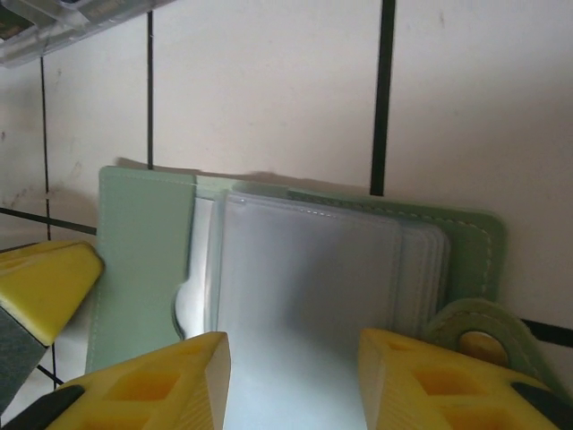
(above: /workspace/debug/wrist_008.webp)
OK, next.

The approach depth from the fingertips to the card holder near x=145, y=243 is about 6 cm.
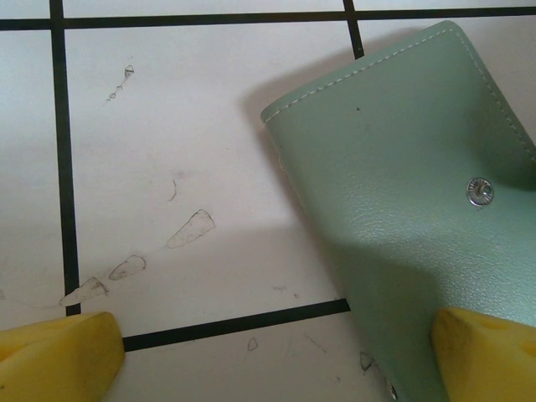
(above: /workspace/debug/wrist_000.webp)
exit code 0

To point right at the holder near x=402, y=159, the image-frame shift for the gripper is up.
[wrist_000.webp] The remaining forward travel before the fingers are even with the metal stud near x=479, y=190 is 2 cm.
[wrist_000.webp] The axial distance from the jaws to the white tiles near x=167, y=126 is 3 cm.
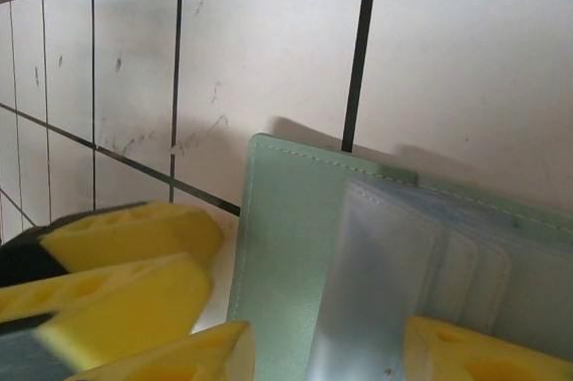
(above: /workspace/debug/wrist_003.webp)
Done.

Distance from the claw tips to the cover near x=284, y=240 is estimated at 4 cm.
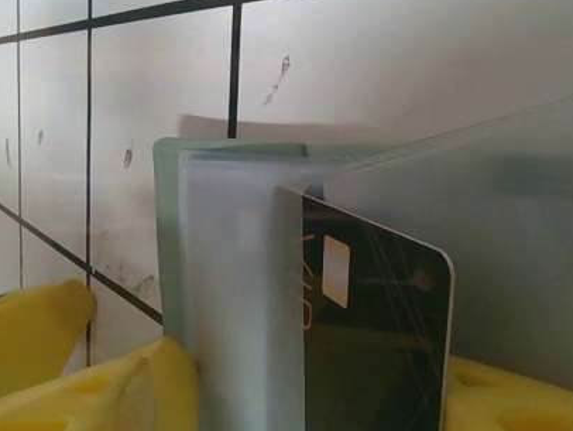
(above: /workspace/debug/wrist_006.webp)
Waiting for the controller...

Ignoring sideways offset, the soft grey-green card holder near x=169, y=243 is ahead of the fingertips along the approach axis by 6 cm.
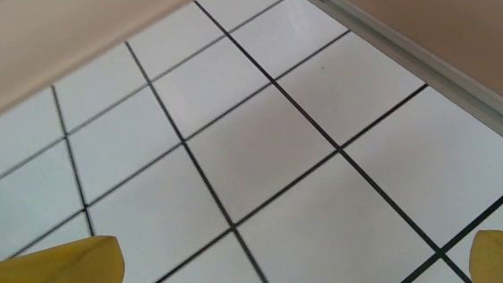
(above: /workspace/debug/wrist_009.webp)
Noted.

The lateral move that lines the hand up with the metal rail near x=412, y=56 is 12 cm to the right.
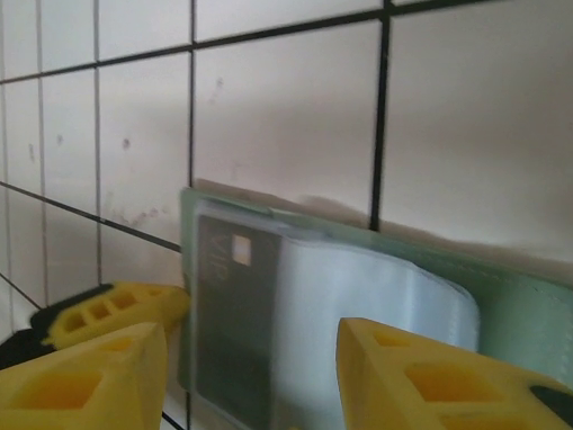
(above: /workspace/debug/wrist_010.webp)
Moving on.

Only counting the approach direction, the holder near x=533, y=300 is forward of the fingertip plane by 2 cm.
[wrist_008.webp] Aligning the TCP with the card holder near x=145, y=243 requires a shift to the left.
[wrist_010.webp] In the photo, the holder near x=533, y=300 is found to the right of the gripper.
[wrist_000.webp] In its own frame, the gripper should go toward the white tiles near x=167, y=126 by 3 cm to the left and 5 cm up.
